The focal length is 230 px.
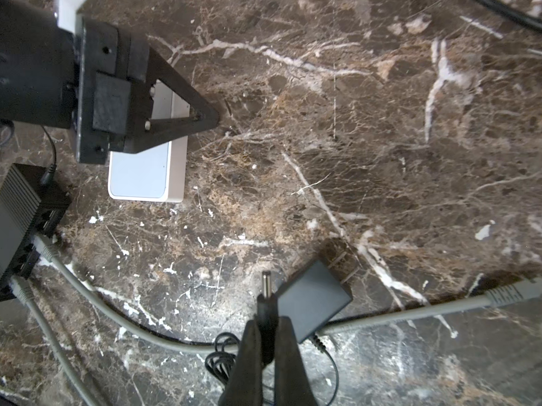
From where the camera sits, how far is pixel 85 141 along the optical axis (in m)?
0.117

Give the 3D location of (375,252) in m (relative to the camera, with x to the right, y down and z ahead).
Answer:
(0.078, 0.034, 0.170)

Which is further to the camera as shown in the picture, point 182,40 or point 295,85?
point 182,40

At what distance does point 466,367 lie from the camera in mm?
151

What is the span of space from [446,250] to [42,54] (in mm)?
257

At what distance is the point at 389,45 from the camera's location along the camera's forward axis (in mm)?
174

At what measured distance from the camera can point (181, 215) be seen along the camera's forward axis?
217mm

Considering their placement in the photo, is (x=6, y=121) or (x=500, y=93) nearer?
(x=6, y=121)

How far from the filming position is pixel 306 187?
0.186 meters

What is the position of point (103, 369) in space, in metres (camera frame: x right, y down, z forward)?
(-0.174, 0.163, 0.237)

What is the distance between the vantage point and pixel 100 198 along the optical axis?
0.247 m

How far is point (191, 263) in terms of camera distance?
0.212 meters

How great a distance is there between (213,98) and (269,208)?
0.113 metres

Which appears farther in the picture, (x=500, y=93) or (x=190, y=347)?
(x=190, y=347)

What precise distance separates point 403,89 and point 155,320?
11.24 inches

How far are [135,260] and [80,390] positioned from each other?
13.4 centimetres

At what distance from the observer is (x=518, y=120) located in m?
0.150
